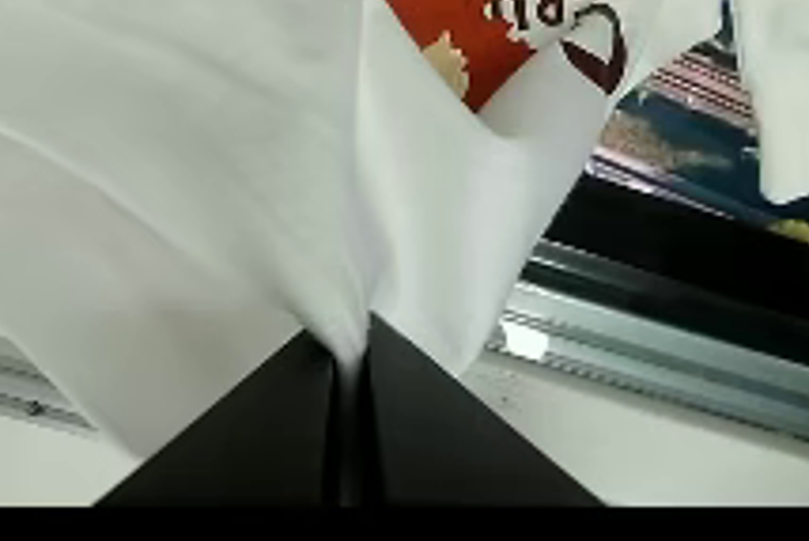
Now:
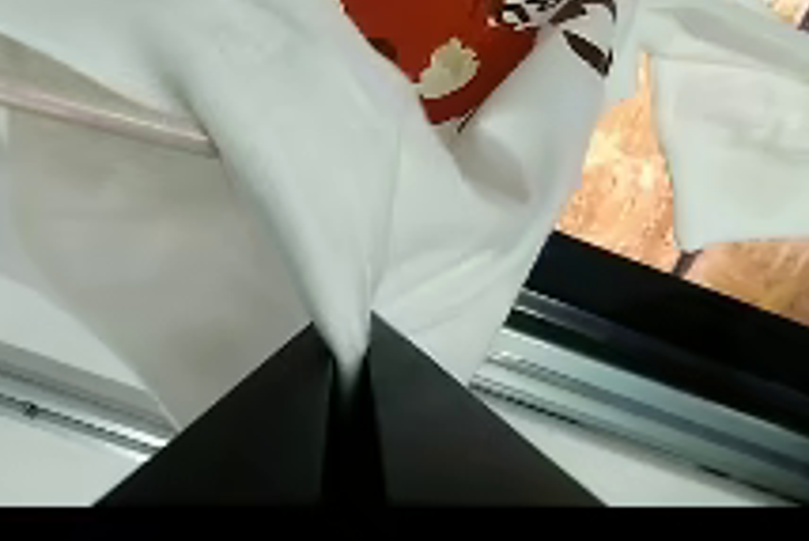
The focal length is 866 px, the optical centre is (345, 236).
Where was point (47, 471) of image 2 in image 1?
[57, 470]
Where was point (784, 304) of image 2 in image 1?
out of view
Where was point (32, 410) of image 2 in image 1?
[37, 409]
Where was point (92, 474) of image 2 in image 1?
[106, 471]
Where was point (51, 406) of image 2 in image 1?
[53, 403]
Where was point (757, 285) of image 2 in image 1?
out of view
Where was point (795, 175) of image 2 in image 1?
out of view
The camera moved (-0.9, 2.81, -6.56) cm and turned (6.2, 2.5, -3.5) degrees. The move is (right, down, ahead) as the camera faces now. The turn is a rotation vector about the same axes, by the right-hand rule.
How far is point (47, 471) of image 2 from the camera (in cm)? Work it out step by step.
Match in image 1: (57, 470)
Lens distortion: small
Corrected for the turn = (57, 470) rotated by (-6.2, -2.5, 3.5) degrees = (-14, 558)
Shift in y = 558 - 471 = 87 px
Pixels from centre = 558 - 236 = 322 px
Depth = (focal length * move down - pixels from centre * move ahead) / shift = (866 * 2.81 - 322 * (-6.56)) / 87 = (2433.46 - (-2112.32)) / 87 = 4545.78 / 87 = 52.3 cm
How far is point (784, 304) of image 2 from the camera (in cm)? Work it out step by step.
Match in image 1: out of view, so can't triangulate
Estimated depth ~ 46.4 cm
